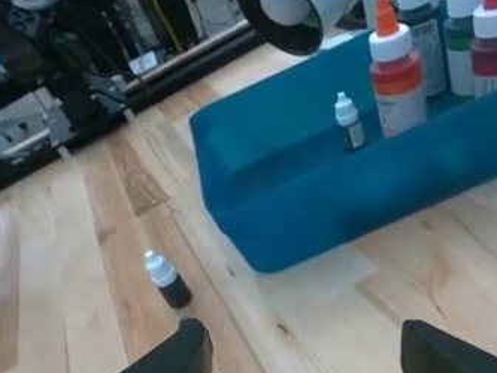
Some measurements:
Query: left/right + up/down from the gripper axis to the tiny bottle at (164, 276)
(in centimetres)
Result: Left by 7.8 cm, down by 7.8 cm.
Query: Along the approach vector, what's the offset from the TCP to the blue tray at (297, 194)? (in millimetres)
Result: About 200 mm.
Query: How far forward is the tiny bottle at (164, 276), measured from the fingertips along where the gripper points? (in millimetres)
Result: About 217 mm.
